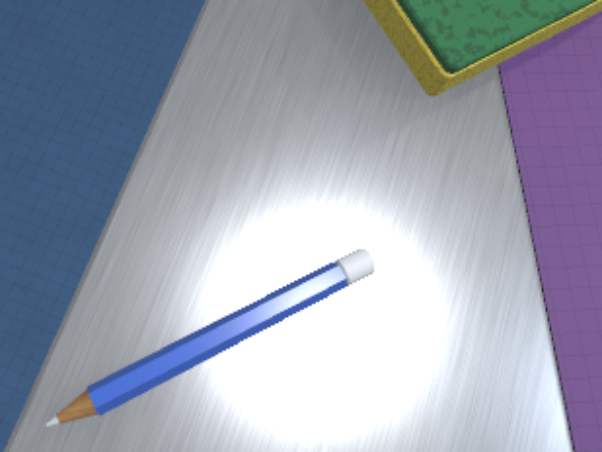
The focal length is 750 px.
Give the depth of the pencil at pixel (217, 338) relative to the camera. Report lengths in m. 0.257
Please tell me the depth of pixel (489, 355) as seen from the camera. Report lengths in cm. 28.3
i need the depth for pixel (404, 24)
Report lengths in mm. 292
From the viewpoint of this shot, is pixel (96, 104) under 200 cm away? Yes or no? yes
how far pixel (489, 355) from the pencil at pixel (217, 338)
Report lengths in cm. 10.1
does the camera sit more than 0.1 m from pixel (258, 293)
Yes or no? yes
